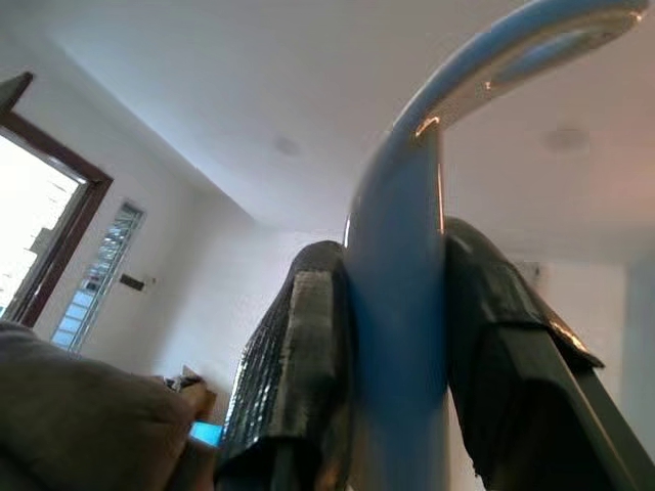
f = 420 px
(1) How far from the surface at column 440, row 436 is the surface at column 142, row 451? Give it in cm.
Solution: 88.9 cm.
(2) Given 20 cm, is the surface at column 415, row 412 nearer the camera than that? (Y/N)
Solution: Y.
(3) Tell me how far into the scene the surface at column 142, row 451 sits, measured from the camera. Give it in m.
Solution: 0.797 m.
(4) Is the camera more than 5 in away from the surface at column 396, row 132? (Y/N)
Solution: N.
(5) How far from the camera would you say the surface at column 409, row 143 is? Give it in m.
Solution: 0.078 m.
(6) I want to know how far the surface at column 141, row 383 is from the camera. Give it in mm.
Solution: 896 mm.
